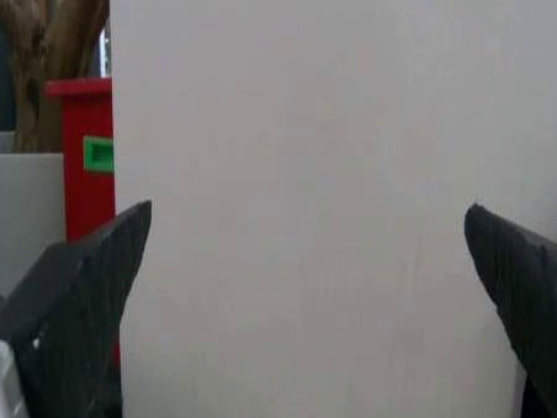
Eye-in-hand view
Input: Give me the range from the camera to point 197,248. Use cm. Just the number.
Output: 44.4
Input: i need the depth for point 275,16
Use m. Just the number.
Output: 0.405
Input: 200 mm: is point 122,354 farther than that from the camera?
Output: yes
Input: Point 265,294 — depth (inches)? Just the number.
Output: 17.3
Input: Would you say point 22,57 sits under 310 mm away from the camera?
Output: no
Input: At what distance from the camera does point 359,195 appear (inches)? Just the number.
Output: 16.3
